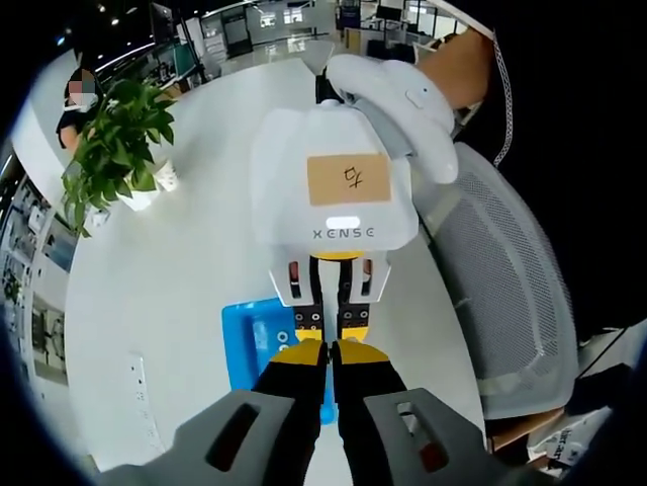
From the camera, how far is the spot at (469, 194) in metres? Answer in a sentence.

Seen from the camera, the spot at (469, 194) lies at a depth of 0.287m.

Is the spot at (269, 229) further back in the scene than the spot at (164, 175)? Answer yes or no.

No

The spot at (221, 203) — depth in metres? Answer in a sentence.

The distance from the camera to the spot at (221, 203) comes out to 0.405m.

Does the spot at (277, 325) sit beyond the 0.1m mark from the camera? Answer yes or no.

Yes

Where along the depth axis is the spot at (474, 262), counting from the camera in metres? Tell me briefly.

Measured from the camera, the spot at (474, 262) is 0.287m away.

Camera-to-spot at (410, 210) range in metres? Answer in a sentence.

From the viewpoint of this photo, the spot at (410, 210) is 0.067m away.

